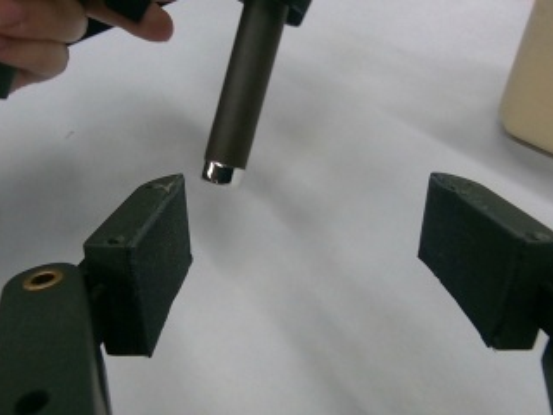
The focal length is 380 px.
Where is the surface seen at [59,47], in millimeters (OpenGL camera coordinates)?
(-94, 69, -162)

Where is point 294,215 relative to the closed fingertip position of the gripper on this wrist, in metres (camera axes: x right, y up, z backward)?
(0.000, 0.002, -0.092)

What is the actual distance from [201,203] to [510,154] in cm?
17.9

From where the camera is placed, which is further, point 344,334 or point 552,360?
point 344,334

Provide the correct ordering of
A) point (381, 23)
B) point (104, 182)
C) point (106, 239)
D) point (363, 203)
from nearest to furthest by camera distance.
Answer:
point (106, 239) < point (363, 203) < point (104, 182) < point (381, 23)

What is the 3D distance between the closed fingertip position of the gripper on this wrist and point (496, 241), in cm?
5.1

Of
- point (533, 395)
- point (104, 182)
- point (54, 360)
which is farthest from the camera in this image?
point (104, 182)

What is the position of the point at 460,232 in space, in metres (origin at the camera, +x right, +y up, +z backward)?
(0.044, -0.006, -0.088)

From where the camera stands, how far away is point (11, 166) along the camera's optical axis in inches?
10.54

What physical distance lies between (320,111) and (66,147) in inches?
7.29

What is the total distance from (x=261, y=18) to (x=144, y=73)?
8.41 inches

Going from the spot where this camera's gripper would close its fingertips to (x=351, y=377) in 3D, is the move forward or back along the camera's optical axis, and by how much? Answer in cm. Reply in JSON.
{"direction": "forward", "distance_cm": 3.6}

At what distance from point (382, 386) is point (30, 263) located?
0.636 feet

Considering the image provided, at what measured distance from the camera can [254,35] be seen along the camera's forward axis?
150 mm

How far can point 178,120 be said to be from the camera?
0.276 metres

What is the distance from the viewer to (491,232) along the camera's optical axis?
78 millimetres

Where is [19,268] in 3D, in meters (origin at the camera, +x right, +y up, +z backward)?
(-0.143, -0.034, -0.208)

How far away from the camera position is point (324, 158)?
0.230 metres

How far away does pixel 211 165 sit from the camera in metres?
0.153

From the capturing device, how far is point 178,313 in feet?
0.582

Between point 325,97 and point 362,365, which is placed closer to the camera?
point 362,365

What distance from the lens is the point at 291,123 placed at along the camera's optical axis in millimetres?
256

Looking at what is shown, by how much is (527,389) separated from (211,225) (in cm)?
15.8

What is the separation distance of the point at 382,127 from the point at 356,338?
0.139 m

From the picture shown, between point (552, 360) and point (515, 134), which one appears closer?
point (552, 360)

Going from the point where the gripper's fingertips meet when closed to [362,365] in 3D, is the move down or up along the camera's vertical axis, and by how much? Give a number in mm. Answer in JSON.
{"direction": "down", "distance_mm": 57}

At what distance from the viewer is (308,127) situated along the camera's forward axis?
25.0 cm
